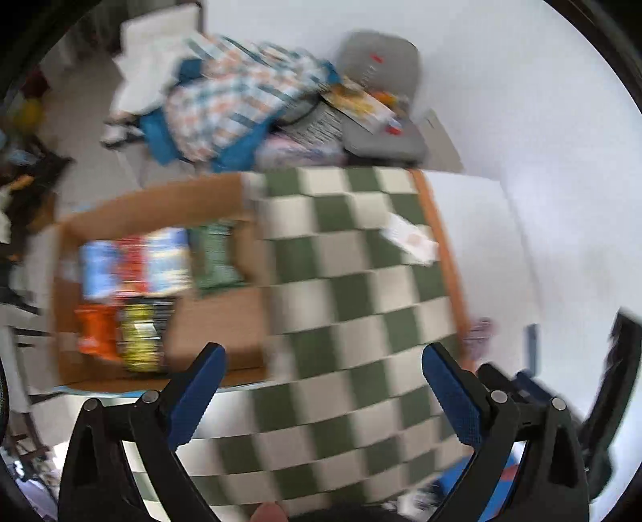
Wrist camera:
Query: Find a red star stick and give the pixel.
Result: I can't answer that: there isn't a red star stick in the photo.
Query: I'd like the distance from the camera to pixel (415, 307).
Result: 40.8 cm.
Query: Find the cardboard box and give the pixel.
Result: (245, 305)
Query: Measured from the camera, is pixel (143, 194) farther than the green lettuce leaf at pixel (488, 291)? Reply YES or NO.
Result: I can't spot any green lettuce leaf.
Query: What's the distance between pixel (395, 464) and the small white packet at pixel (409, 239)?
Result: 42.3 cm.
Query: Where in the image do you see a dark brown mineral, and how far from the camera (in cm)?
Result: I can't see the dark brown mineral here.
